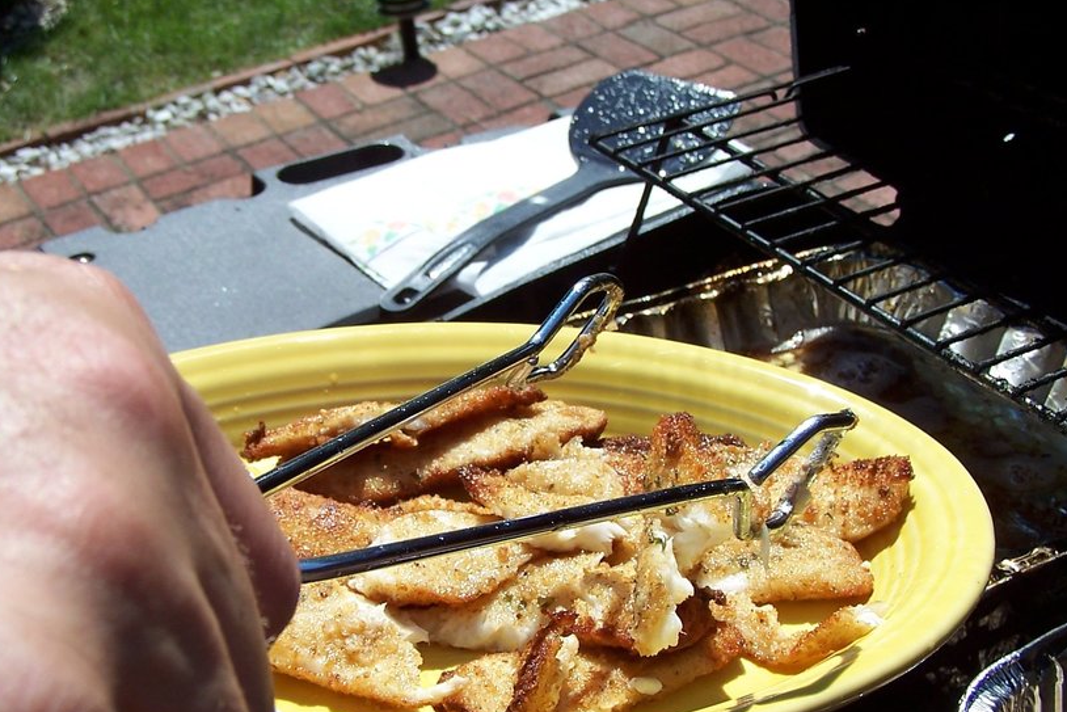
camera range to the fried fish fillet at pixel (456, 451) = 0.703 m
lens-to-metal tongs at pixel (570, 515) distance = 0.563 m
